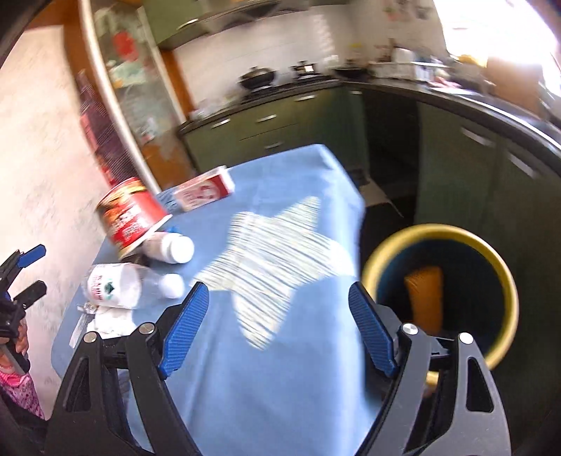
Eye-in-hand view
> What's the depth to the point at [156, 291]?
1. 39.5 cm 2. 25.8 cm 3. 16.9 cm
2
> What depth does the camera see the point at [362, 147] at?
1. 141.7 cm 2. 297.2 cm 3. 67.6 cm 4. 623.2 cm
1
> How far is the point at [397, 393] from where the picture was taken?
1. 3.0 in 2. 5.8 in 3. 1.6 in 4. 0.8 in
3
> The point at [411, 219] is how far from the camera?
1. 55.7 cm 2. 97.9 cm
2
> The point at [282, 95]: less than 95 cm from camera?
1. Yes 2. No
2
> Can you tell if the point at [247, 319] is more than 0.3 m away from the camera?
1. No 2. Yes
1
